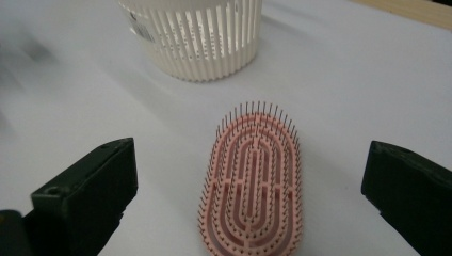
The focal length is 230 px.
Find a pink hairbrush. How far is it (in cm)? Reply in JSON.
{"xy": [249, 210], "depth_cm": 16.7}
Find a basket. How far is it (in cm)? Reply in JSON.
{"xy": [198, 34], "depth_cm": 19.6}
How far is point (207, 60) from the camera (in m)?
0.22
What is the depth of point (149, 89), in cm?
25.2
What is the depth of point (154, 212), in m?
0.18
